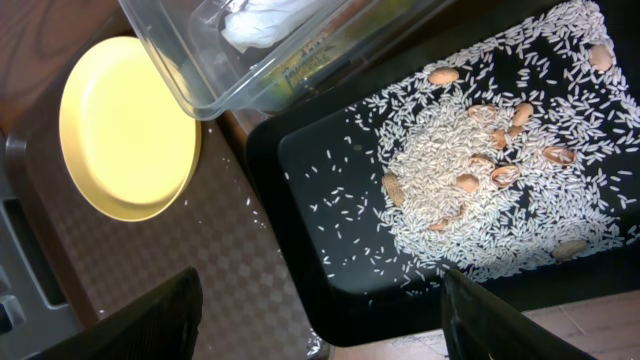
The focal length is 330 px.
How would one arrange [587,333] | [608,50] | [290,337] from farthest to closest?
[290,337] → [587,333] → [608,50]

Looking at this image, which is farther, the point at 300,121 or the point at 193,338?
the point at 300,121

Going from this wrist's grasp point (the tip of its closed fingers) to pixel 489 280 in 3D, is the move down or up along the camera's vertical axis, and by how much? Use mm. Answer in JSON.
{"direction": "down", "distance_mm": 42}

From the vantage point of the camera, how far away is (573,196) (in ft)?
0.724

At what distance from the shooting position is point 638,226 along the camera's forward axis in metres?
0.212

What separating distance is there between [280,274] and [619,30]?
0.308 metres

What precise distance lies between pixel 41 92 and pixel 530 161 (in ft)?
1.697

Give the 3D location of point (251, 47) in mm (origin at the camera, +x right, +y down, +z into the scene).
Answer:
(-56, -113, 278)

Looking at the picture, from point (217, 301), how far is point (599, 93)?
1.186 feet

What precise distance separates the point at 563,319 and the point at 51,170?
543mm

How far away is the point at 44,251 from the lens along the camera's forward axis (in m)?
0.396

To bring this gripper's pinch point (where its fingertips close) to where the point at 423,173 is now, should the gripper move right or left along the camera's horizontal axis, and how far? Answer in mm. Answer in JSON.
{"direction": "right", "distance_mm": 82}

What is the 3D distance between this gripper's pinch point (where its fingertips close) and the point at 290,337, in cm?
24.4

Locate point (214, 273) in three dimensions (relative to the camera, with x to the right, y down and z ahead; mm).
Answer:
(-104, 97, 329)

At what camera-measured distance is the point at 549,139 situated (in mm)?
222

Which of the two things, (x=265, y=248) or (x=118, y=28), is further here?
(x=118, y=28)

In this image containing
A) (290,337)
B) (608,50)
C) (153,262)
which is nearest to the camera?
(608,50)

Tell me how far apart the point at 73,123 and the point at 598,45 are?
478 mm

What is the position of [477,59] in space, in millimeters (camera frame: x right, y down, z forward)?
(115, -86, 232)

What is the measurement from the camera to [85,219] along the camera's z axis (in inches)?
15.11

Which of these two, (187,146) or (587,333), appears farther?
(187,146)

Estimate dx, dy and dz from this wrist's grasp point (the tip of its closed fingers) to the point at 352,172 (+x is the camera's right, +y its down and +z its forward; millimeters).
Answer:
(30, -40, 177)

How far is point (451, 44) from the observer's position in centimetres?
23.3

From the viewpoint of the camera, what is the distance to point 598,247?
0.220 metres

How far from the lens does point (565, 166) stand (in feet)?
0.723

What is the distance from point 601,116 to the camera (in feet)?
0.695

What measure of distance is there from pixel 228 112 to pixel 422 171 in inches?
7.25
